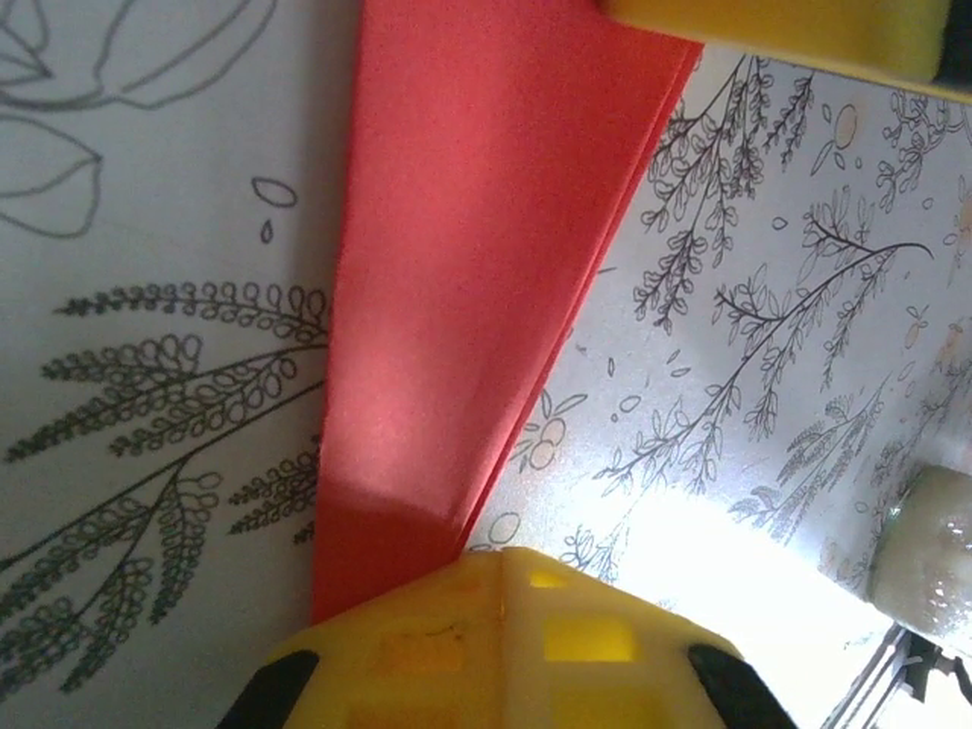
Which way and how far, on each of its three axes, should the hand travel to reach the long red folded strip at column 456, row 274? left 1 cm, up 5 cm, forward 0 cm
